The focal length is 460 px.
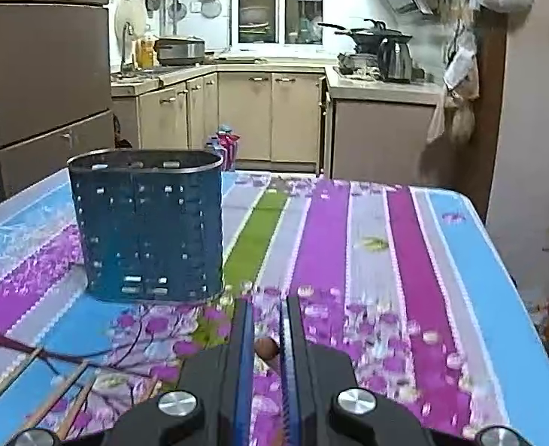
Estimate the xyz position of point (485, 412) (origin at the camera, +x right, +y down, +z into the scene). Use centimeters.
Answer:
(16.7, 15.1, 31.7)

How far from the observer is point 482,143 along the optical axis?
5.069ft

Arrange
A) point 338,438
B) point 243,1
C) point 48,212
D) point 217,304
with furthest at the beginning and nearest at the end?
1. point 243,1
2. point 48,212
3. point 217,304
4. point 338,438

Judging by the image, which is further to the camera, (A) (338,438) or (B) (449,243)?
(B) (449,243)

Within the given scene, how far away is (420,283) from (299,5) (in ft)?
11.53

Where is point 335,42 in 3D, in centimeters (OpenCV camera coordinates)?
(49.3, -145.1, 350.6)

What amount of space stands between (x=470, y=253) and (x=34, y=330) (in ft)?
1.72

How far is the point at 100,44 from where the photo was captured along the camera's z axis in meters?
1.32

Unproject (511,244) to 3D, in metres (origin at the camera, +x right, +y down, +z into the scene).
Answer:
(0.918, 0.092, 1.621)

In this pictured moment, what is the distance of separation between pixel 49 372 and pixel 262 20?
3.66 metres

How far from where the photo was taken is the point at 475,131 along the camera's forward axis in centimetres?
156.6

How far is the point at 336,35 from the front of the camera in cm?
348.3

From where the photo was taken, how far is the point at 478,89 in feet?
4.83

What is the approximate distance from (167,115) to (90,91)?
0.94 metres

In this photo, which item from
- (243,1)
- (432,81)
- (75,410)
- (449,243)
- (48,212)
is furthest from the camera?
(243,1)

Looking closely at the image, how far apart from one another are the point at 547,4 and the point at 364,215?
1250 millimetres

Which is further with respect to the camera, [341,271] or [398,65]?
[398,65]

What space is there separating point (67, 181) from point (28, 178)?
35.6 cm

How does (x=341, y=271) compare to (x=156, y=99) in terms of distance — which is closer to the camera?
(x=341, y=271)

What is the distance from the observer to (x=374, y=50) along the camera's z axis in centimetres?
223.8

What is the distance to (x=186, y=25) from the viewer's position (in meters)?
3.47

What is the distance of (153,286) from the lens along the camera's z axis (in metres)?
0.45

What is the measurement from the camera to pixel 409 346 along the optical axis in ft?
1.32
